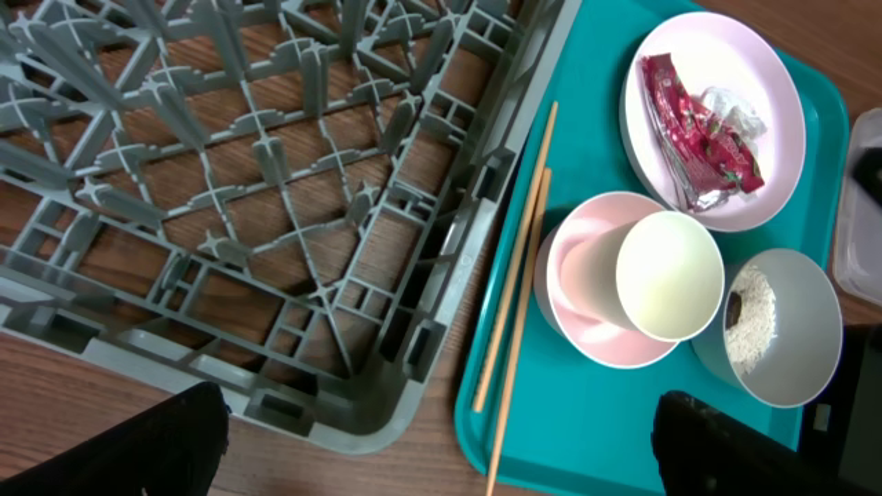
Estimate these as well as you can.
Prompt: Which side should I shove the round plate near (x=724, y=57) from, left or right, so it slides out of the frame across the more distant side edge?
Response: right

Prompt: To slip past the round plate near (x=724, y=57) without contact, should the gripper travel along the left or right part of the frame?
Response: left

